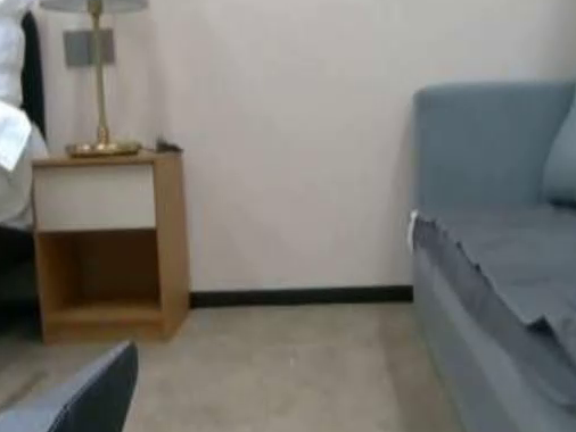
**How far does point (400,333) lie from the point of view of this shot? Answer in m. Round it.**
About 1.7 metres from the camera.

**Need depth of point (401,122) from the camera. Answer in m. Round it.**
Maybe 2.0 metres.

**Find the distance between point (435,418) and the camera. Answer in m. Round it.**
I'd estimate 1.2 metres.

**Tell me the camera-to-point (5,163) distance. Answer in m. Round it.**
1.5 metres from the camera.

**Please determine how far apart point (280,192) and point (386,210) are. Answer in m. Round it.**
I'd say 0.4 metres.

